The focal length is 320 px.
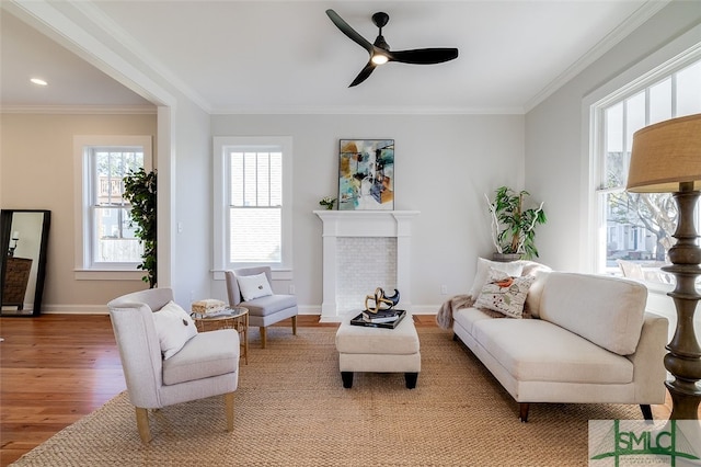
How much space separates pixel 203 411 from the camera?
2076 mm

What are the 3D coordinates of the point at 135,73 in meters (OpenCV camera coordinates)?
(-1.94, -1.44, 2.91)

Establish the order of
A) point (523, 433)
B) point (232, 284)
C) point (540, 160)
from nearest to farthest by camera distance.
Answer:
point (523, 433)
point (232, 284)
point (540, 160)

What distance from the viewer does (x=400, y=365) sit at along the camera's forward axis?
232 centimetres

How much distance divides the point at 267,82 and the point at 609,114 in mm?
3413

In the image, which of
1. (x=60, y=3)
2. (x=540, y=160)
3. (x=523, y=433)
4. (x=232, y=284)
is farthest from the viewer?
(x=540, y=160)

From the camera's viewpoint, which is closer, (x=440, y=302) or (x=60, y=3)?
(x=60, y=3)

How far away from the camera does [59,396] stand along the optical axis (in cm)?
230

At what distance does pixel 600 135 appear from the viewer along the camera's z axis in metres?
2.99

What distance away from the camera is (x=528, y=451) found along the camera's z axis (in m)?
1.71

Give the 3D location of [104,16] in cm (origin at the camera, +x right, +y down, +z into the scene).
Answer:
(-188, -165, 246)

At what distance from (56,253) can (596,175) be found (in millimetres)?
6435

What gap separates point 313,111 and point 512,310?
133 inches

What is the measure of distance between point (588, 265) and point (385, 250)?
2.25 meters

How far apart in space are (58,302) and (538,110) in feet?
22.1

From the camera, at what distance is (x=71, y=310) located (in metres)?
4.33

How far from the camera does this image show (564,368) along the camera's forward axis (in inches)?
73.2

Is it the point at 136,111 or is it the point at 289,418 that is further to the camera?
the point at 136,111

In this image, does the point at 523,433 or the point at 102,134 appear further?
the point at 102,134

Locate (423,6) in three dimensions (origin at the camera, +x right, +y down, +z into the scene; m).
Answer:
(0.53, -1.65, 2.34)

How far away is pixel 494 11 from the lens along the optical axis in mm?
2398

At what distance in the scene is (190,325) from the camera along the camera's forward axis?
217 cm

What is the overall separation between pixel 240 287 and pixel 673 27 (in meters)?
4.05
